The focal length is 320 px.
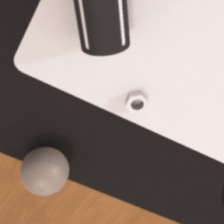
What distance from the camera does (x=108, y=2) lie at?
18.0 centimetres

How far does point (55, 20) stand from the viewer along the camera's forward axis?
21.7 centimetres

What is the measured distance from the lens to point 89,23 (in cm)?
18.7

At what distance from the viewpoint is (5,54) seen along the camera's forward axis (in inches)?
9.04

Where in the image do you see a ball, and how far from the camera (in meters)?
[44, 171], 0.249 meters

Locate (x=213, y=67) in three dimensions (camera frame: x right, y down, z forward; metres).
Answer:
(0.079, -0.034, 0.244)

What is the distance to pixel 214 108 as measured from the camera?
0.871ft

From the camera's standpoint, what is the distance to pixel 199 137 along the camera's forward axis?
283 mm

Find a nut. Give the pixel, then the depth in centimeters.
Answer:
(136,106), 25.6 centimeters

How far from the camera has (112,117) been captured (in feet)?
0.873

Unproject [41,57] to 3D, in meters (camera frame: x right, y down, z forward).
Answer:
(-0.051, -0.040, 0.232)

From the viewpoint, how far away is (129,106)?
24.9 cm
